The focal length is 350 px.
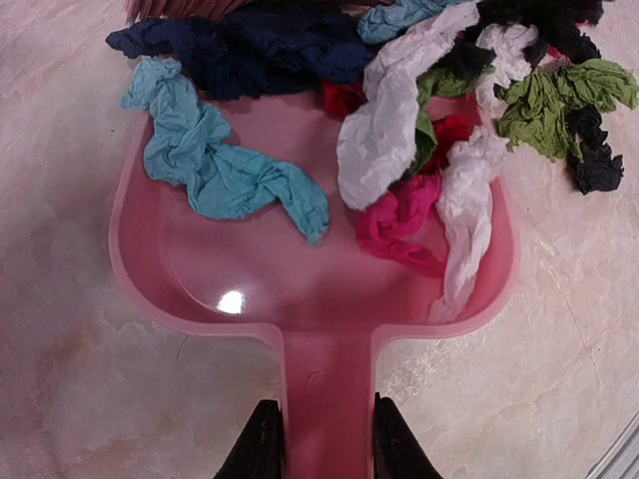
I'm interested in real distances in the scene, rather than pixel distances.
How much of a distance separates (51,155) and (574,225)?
0.904 feet

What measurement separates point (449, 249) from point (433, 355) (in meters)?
0.050

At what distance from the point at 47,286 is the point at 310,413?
0.436ft

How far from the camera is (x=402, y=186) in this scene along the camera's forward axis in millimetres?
121

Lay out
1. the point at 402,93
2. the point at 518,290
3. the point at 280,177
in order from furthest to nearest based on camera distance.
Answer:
the point at 518,290 → the point at 280,177 → the point at 402,93

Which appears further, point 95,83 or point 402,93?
point 95,83

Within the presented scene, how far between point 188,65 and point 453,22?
0.104 meters

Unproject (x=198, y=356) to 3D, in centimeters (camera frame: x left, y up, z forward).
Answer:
(4.9, -4.7, 13.2)

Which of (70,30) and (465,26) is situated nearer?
(465,26)

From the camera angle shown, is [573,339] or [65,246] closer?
[65,246]

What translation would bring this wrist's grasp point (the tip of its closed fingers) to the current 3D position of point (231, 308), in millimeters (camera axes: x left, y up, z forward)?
(35, 25, 34)

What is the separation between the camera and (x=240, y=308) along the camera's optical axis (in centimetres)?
12.8

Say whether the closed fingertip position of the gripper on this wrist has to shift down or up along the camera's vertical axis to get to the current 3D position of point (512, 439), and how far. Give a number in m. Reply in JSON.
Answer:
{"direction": "down", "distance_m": 0.051}

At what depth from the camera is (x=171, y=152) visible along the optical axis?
0.116 metres

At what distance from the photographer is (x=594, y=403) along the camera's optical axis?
0.150 metres

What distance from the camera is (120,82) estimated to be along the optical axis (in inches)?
5.59

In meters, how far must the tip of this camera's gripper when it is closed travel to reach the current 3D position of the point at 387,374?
0.053

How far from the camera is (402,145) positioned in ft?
0.346

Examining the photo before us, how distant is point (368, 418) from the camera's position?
0.259ft

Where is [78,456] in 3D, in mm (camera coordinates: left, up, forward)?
(115, -103, 118)

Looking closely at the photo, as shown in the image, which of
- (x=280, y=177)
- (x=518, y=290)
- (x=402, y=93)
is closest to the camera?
(x=402, y=93)

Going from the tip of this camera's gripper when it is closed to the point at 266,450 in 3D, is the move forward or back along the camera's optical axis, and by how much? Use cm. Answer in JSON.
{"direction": "back", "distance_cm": 3.0}

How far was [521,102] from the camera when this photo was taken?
155mm

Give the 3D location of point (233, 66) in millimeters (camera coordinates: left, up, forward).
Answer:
(36, 71, 129)

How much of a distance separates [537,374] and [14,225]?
273mm

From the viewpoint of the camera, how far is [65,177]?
0.134 metres

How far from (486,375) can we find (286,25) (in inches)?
6.95
